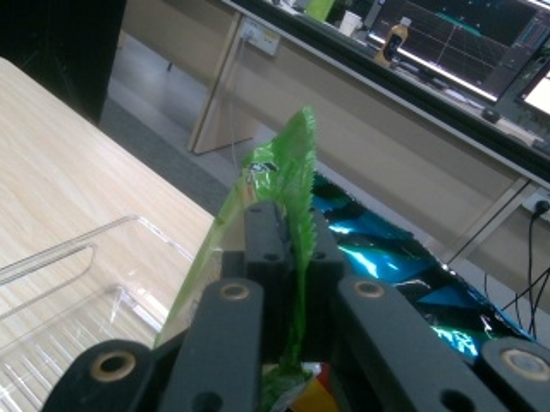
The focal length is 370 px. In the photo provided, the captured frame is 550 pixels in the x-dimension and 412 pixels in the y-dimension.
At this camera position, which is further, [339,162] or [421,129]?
[339,162]

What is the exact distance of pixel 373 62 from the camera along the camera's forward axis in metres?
0.867

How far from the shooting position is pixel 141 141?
1.669 metres

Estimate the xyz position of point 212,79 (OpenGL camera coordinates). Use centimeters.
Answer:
(-27.2, 54.4, -159.5)

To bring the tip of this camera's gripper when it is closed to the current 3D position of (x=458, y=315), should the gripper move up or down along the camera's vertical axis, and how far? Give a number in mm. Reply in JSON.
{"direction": "down", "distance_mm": 30}

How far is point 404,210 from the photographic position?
1468 millimetres

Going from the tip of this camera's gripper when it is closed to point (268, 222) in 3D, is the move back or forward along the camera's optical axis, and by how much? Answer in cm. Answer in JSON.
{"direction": "back", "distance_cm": 1.9}

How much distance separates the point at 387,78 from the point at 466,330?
2.772 feet

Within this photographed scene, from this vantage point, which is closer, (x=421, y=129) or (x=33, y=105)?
(x=33, y=105)

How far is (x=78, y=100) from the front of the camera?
1.349m

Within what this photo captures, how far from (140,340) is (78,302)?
56 millimetres

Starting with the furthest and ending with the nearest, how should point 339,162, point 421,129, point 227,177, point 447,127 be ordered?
point 227,177, point 339,162, point 421,129, point 447,127

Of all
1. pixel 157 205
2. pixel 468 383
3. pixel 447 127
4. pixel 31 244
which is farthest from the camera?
pixel 447 127

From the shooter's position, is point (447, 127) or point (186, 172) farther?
point (186, 172)

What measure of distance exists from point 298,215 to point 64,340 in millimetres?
242

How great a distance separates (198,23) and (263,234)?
1.680 meters

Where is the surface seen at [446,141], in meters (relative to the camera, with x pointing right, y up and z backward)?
(0.581, 0.220, -1.324)

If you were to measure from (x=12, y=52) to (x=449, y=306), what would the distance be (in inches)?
62.27

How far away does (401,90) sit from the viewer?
2.856 ft

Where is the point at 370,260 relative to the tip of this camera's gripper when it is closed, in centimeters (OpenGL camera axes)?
(3.6, -1.4, -3.3)

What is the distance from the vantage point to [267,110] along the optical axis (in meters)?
1.564

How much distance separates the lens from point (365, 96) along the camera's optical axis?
54.23 inches

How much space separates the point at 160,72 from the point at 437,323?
2573 millimetres

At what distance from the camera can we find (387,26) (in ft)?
5.274

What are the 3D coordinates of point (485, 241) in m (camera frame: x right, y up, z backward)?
(0.732, -0.123, -1.363)

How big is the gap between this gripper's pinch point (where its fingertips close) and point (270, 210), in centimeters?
1.4

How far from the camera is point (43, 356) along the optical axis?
238mm
